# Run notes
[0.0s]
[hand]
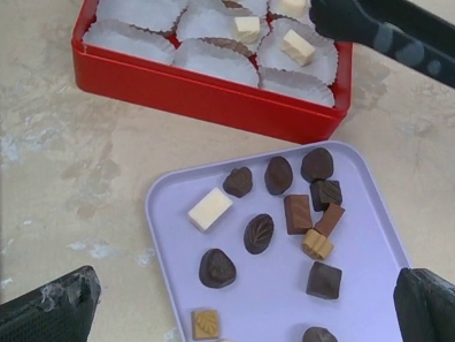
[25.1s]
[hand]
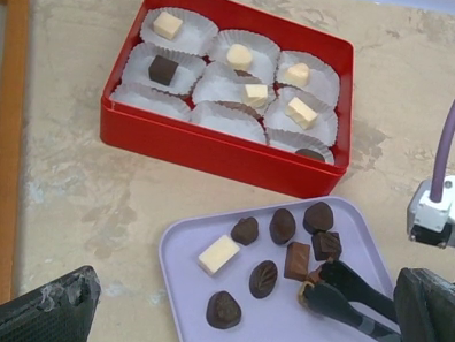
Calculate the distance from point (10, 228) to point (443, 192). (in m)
roughly 0.334 m
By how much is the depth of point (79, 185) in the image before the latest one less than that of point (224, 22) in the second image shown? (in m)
0.180 m
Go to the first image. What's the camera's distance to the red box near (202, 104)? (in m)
roughly 0.459 m
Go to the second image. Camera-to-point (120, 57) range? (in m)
roughly 0.507 m
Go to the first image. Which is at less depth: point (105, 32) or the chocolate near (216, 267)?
the chocolate near (216, 267)
